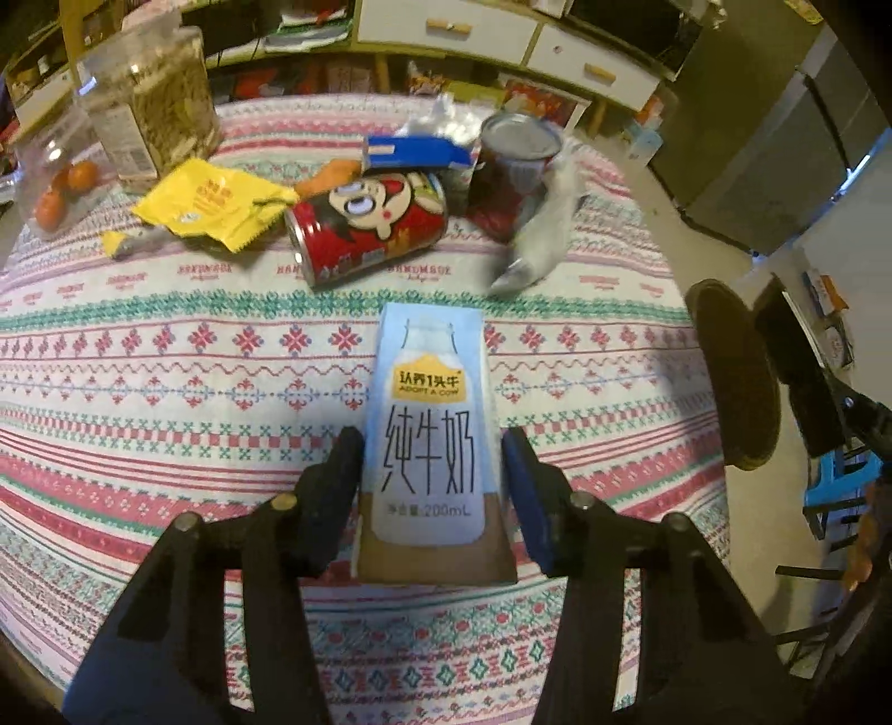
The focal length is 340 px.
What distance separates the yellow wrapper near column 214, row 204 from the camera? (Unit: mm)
Depth: 178 millimeters.
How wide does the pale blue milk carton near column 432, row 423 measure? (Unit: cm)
Approximately 4.2 centimeters.
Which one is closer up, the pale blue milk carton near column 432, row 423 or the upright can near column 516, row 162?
The pale blue milk carton.
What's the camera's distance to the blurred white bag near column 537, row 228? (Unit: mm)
It's 161 millimeters away.
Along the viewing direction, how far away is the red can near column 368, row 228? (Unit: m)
Roughly 0.165 meters from the viewpoint.
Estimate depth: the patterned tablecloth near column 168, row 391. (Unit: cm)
Roughly 14.4 centimeters.
